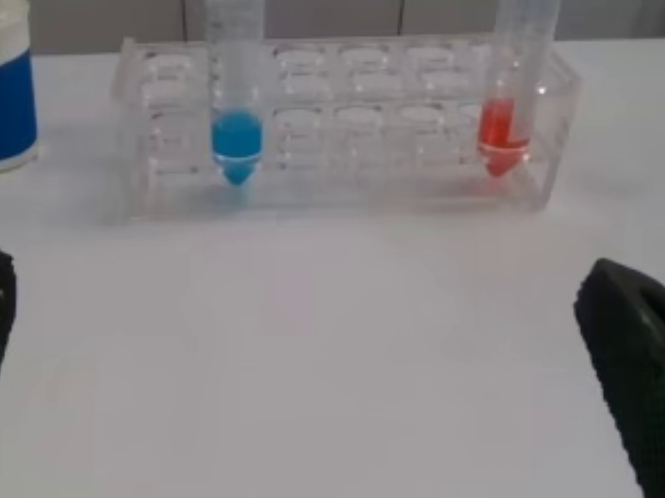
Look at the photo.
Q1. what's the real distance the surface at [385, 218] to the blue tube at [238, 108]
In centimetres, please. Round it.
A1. 10cm

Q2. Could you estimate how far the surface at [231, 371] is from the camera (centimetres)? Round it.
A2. 32cm

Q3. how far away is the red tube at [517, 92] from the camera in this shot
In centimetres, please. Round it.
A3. 41cm

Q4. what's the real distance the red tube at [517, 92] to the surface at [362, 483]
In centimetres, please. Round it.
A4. 23cm

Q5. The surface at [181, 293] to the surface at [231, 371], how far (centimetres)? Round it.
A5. 6cm

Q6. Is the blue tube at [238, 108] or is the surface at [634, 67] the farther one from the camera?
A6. the surface at [634, 67]

